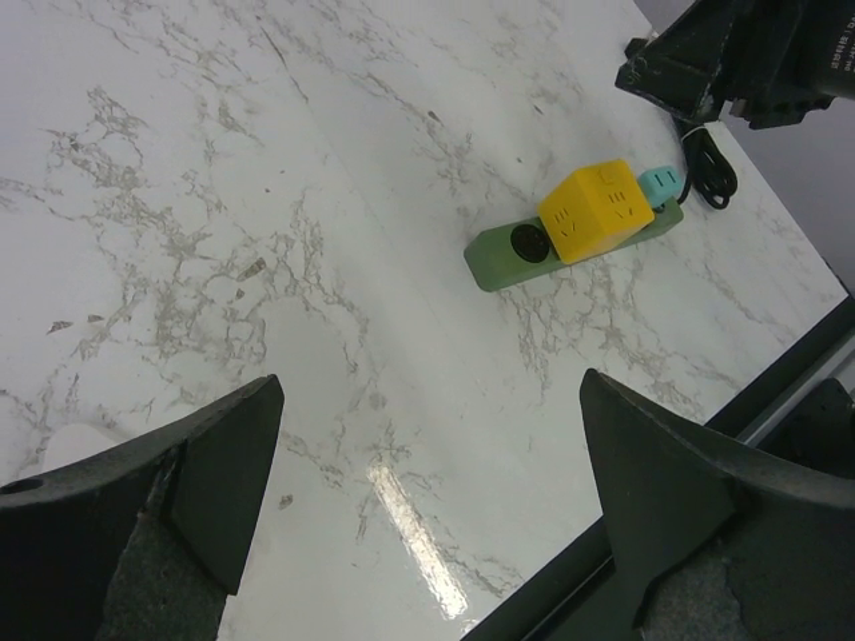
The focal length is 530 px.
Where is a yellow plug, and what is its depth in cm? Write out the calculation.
Position in the image: (597, 207)
Opposite edges: (548, 232), (639, 187)
Size in the image = √((639 − 548)² + (232 − 187)²) = 102 px
True size ≈ 8.0 cm
Distance from the camera = focal length × true size ÷ size in the image = 530 × 8.0 ÷ 102 = 41.6 cm
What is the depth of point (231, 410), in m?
0.11
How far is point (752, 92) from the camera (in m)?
0.26
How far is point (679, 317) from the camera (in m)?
0.53
